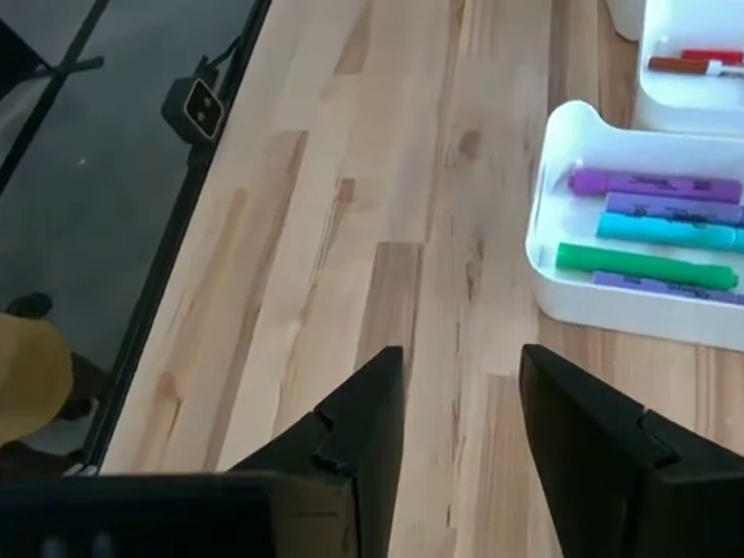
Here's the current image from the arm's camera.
The gap from the gripper tips to the red marker @ 732,56 is around 0.44 metres.
The purple marker @ 591,180 lies roughly 0.31 metres from the fingertips.
